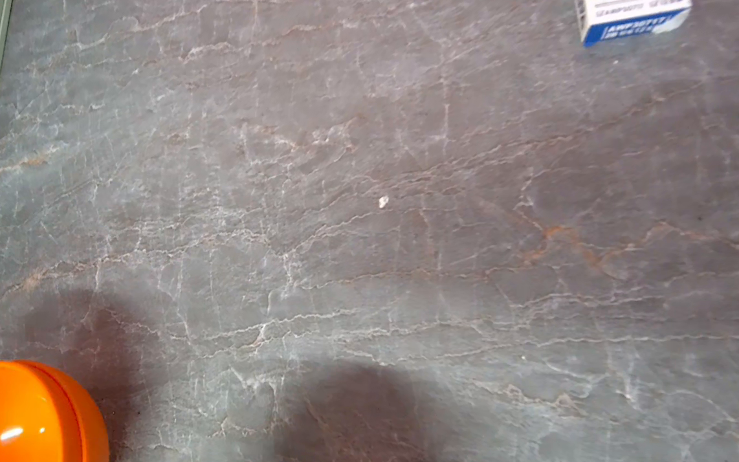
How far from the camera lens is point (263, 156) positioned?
0.299 m

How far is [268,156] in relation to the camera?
299 millimetres

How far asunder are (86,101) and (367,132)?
24.4cm

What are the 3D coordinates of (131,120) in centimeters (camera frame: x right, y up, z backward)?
(-19.2, 8.3, -32.6)

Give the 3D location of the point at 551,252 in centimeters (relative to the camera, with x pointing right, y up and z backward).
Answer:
(9.5, -1.2, -25.7)

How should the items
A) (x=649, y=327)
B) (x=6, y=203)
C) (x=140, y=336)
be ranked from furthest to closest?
(x=6, y=203), (x=140, y=336), (x=649, y=327)

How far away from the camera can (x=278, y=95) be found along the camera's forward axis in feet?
1.024

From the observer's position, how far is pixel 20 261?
30.3cm

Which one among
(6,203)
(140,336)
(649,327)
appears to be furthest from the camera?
(6,203)

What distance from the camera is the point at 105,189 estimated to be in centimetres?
31.0

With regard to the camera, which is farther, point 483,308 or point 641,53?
point 641,53

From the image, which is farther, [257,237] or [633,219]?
[257,237]

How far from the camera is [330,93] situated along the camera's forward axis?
30.6 centimetres

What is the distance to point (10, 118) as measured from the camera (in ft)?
1.139

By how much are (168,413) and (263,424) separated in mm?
65

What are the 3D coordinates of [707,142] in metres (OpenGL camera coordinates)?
(0.173, 0.042, -0.264)

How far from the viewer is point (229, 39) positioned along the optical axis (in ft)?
1.095

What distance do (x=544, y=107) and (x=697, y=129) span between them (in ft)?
0.243

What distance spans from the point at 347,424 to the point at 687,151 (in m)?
0.227

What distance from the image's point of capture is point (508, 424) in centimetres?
23.4

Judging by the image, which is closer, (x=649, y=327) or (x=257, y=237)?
(x=649, y=327)

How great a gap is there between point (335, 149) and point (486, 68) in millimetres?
104

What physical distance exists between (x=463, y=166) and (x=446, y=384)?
12.0cm
